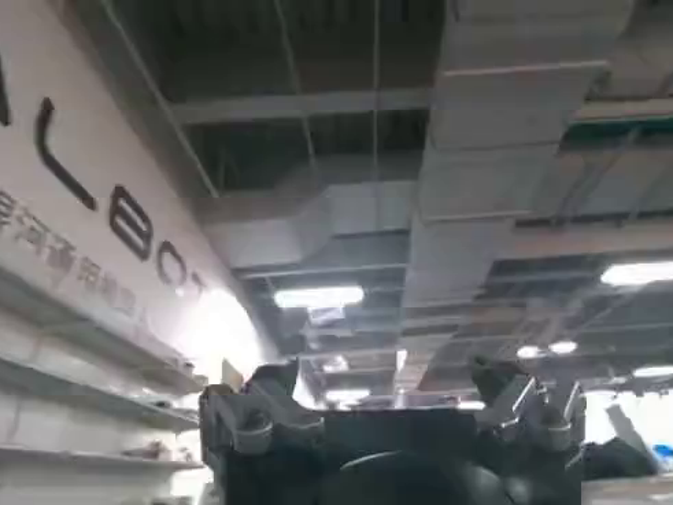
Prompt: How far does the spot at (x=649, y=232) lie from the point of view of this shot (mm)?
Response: 5515mm

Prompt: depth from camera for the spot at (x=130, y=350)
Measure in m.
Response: 3.131m

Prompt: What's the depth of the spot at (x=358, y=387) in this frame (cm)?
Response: 962.7cm

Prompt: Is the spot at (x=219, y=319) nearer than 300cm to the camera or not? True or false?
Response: false

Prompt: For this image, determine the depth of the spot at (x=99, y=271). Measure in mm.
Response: 3280mm

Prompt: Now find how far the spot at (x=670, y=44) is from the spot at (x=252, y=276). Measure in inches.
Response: 213.6in

